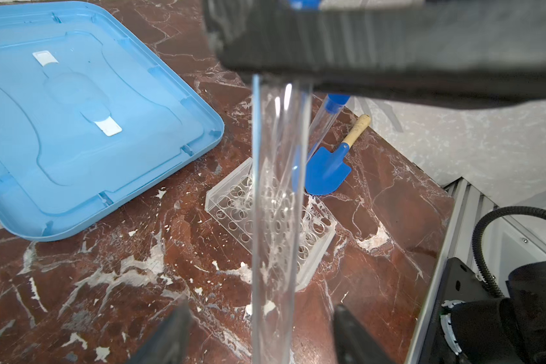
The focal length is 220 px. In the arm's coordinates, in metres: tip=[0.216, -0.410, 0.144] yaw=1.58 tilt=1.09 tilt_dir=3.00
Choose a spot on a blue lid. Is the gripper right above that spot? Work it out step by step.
Blue lid: at (76, 119)
Where the gripper would land: (216, 338)
Error right in the picture: about -0.190 m
Error up in the picture: about 0.208 m
Picture right, in the arm's axes = (cos(yaw), sin(yaw)) = (cos(1.58), sin(1.58)) = (-0.009, 1.000)
Picture up, in the arm's axes = (-sin(yaw), cos(yaw)) = (-1.000, -0.009)
Move = error right * picture right + error up * picture up = -0.190 * (-0.009, 1.000) + 0.208 * (-1.000, -0.009) = (-0.206, -0.192) m
New position = tip + move = (0.216, -0.410) + (-0.206, -0.192) = (0.010, -0.602) m
Length of the move = sqrt((-0.206)^2 + (-0.192)^2) = 0.282 m
Lined up (within 0.02 m)? 0.282 >= 0.02, so no
